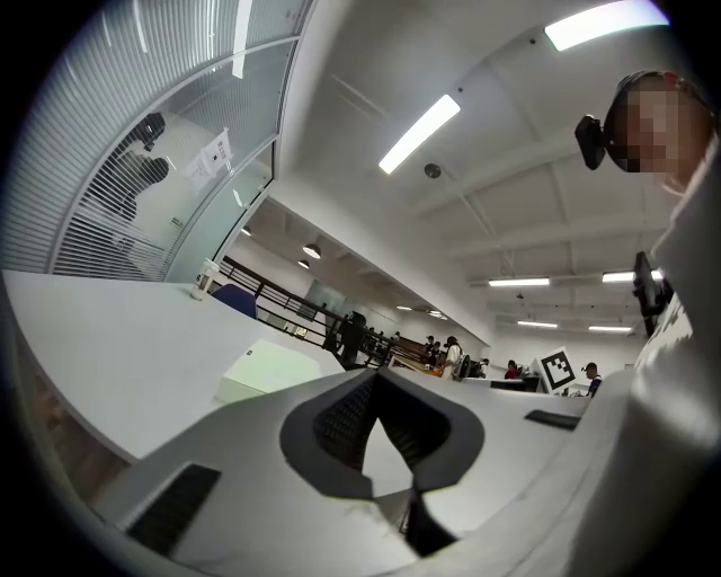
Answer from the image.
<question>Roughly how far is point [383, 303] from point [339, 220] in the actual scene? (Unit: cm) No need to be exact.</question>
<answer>399 cm</answer>
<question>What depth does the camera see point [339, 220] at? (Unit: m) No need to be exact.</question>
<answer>2.74 m</answer>
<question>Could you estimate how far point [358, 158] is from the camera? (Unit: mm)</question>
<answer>2495 mm</answer>
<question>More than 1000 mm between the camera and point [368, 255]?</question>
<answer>yes</answer>
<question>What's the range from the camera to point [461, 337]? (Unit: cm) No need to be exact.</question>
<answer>521 cm</answer>
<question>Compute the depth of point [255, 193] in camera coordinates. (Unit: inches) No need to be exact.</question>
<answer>73 in</answer>
